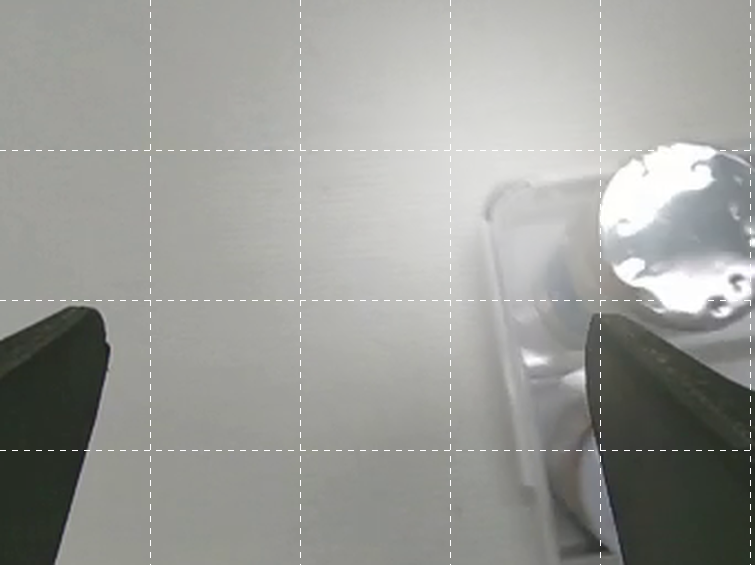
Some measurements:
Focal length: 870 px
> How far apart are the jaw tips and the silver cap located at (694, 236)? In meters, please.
0.154 m.
